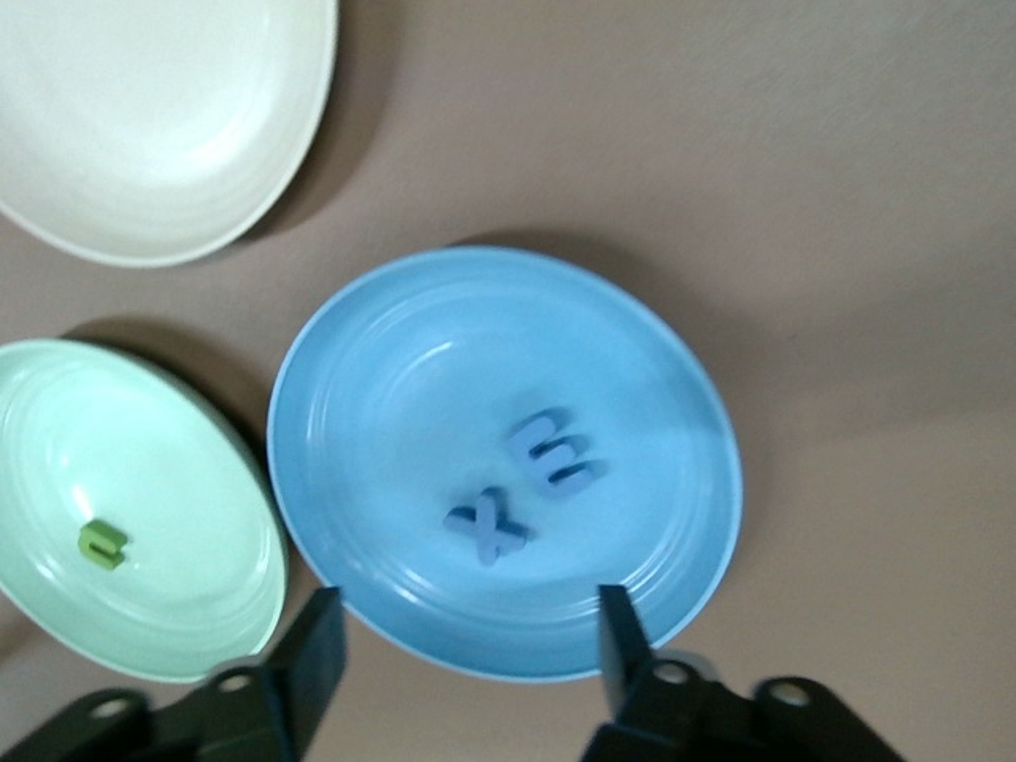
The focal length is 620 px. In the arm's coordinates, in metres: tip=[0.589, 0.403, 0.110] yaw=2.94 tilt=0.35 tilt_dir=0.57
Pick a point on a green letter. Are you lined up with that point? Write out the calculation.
Green letter: pixel (102, 545)
Where the gripper would land: (545, 442)
Gap right in the picture: about -0.256 m
Gap up in the picture: about -0.092 m
Picture right, in the arm's axes = (cos(yaw), sin(yaw)) = (cos(2.94), sin(2.94)) = (-0.980, 0.200)
Picture up, in the arm's axes = (-sin(yaw), cos(yaw)) = (-0.200, -0.980)
Move = gap right * picture right + gap up * picture up = -0.256 * (-0.980, 0.200) + (-0.092) * (-0.200, -0.980) = (0.269, 0.039) m
Target = tip + move = (0.589, 0.403) + (0.269, 0.039) = (0.858, 0.442) m
Distance to move = sqrt(0.269^2 + 0.039^2) = 0.272 m
Lined up (within 0.02 m)? 0.272 >= 0.02, so no
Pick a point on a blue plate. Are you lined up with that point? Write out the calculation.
Blue plate: pixel (665, 413)
Where the gripper would land: (545, 442)
Gap right in the picture: about 0.049 m
Gap up in the picture: about 0.016 m
Picture right, in the arm's axes = (cos(yaw), sin(yaw)) = (cos(2.94), sin(2.94)) = (-0.980, 0.200)
Picture up, in the arm's axes = (-sin(yaw), cos(yaw)) = (-0.200, -0.980)
Move = gap right * picture right + gap up * picture up = 0.049 * (-0.980, 0.200) + 0.016 * (-0.200, -0.980) = (-0.051, -0.006) m
Target = tip + move = (0.589, 0.403) + (-0.051, -0.006) = (0.538, 0.397) m
Distance to move = sqrt((-0.051)^2 + (-0.006)^2) = 0.051 m
Lined up (within 0.02 m)? 0.051 >= 0.02, so no
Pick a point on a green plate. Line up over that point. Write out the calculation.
Green plate: pixel (191, 477)
Where the gripper would land: (545, 442)
Gap right in the picture: about -0.188 m
Gap up in the picture: about -0.043 m
Picture right, in the arm's axes = (cos(yaw), sin(yaw)) = (cos(2.94), sin(2.94)) = (-0.980, 0.200)
Picture up, in the arm's axes = (-sin(yaw), cos(yaw)) = (-0.200, -0.980)
Move = gap right * picture right + gap up * picture up = -0.188 * (-0.980, 0.200) + (-0.043) * (-0.200, -0.980) = (0.193, 0.005) m
Target = tip + move = (0.589, 0.403) + (0.193, 0.005) = (0.782, 0.408) m
Distance to move = sqrt(0.193^2 + 0.005^2) = 0.193 m
Lined up already (within 0.02 m)? 0.193 >= 0.02, so no
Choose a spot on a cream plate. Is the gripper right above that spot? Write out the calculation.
Cream plate: pixel (159, 113)
Where the gripper would land: (545, 442)
Gap right in the picture: about -0.166 m
Gap up in the picture: about 0.132 m
Picture right, in the arm's axes = (cos(yaw), sin(yaw)) = (cos(2.94), sin(2.94)) = (-0.980, 0.200)
Picture up, in the arm's axes = (-sin(yaw), cos(yaw)) = (-0.200, -0.980)
Move = gap right * picture right + gap up * picture up = -0.166 * (-0.980, 0.200) + 0.132 * (-0.200, -0.980) = (0.136, -0.163) m
Target = tip + move = (0.589, 0.403) + (0.136, -0.163) = (0.725, 0.240) m
Distance to move = sqrt(0.136^2 + (-0.163)^2) = 0.212 m
Lined up (within 0.02 m)? 0.212 >= 0.02, so no
